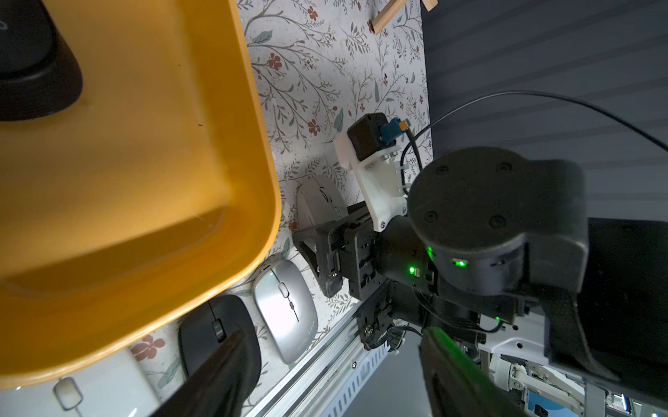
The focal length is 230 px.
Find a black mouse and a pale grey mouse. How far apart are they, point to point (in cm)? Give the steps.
Black mouse: at (221, 316), depth ≈ 19.1 cm
Pale grey mouse: at (281, 293), depth ≈ 23.2 cm
Offset in the image plane ≈ 4.1 cm
Depth offset = 23.2 - 19.1 = 4.1 cm
Total distance = √(offset in the image plane² + depth offset²) = √(4.1² + 4.1²) = 5.8 cm
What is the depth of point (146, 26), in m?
0.163
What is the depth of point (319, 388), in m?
0.303
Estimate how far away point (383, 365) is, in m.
0.410
